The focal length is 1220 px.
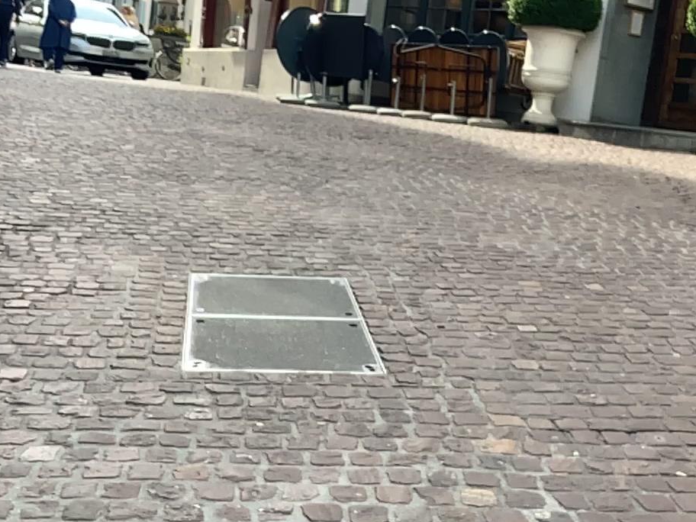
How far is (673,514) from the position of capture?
9.90 feet

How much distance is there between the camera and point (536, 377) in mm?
4062

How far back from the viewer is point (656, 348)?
176 inches

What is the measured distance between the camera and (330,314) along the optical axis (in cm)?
463

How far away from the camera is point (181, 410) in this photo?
3.52 metres

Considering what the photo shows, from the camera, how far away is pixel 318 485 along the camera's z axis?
10.0 feet
